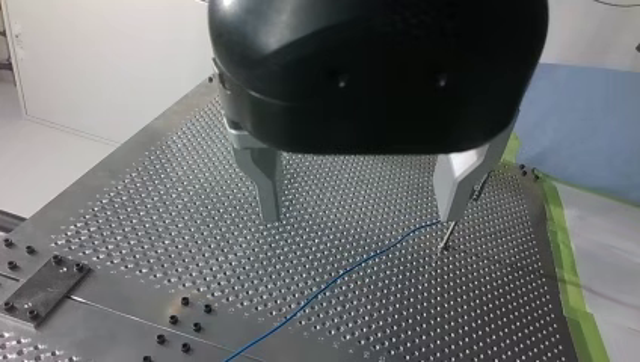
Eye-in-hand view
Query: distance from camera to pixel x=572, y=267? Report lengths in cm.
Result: ~81.3 cm
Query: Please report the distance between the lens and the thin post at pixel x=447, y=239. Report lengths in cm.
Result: ~77.4 cm
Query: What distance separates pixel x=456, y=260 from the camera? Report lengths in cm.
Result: ~76.0 cm
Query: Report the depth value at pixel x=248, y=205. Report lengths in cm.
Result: ~75.6 cm
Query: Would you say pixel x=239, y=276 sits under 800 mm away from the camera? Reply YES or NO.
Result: YES
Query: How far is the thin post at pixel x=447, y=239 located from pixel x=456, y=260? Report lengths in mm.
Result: ~38 mm
